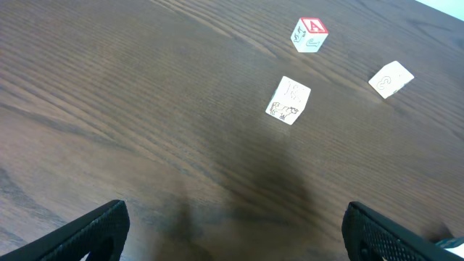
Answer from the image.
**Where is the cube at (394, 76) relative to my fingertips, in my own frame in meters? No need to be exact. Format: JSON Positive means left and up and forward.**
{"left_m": -0.19, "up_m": 0.01, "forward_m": 0.21}

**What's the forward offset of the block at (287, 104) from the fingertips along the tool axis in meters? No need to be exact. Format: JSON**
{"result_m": 0.14}

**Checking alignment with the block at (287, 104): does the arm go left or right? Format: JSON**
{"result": "right"}

